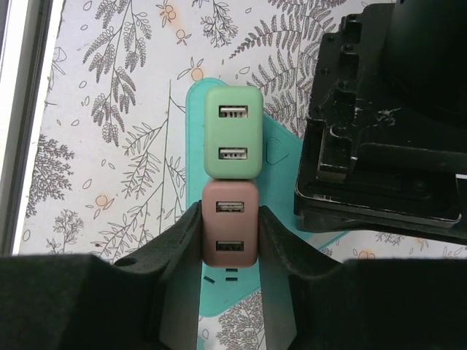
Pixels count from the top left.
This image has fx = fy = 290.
- is the teal cube-shaped plastic plug less than 0.01 m across
- No.
- Say whether the pink adapter appears up or down from the teal cube-shaped plastic plug in the image.
- Down.
